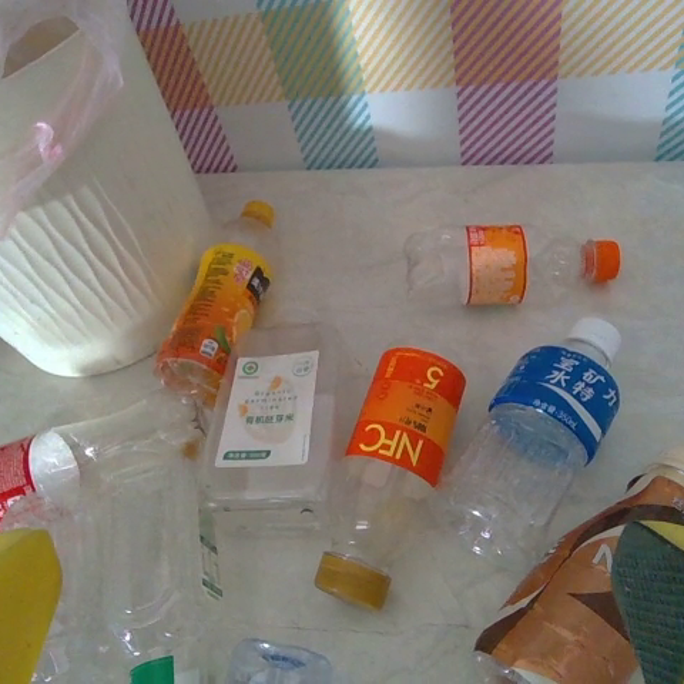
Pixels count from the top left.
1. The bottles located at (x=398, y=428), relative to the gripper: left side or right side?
right
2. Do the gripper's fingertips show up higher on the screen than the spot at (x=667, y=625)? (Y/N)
Y
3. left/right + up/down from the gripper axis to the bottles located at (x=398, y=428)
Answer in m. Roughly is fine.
0.04 m right and 0.11 m down
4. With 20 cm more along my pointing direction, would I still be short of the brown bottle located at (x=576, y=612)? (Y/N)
N
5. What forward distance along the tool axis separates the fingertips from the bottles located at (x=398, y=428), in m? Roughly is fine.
0.20 m
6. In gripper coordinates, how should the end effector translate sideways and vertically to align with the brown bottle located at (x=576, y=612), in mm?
106 mm right and 138 mm down
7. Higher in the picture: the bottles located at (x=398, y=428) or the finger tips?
the bottles located at (x=398, y=428)
